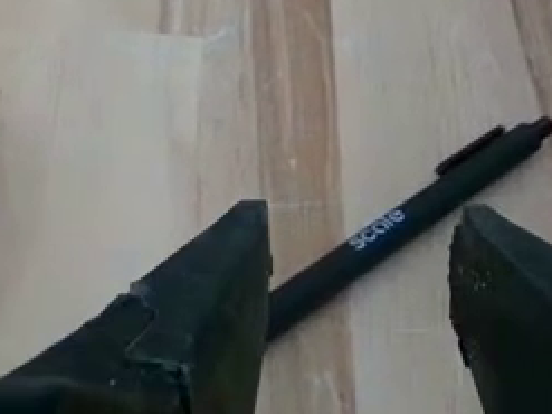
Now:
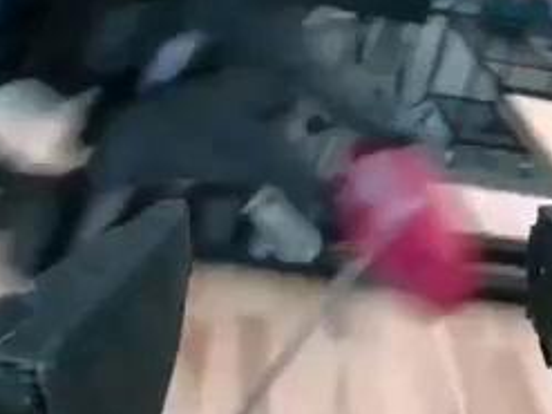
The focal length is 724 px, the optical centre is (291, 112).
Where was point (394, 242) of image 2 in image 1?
moved
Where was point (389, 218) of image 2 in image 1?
moved
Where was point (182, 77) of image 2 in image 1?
moved
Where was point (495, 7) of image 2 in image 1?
out of view
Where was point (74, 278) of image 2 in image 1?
on the gripper
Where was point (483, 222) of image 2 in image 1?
out of view
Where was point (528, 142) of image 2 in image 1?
out of view
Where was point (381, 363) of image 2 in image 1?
out of view
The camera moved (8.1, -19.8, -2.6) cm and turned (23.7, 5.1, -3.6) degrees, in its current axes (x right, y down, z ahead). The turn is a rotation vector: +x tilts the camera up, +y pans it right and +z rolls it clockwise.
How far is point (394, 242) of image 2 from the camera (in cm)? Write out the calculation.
In image 1: it moved, so can't triangulate
Depth ≈ 18.8 cm
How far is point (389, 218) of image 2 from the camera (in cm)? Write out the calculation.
In image 1: it moved, so can't triangulate
Depth ≈ 19.1 cm
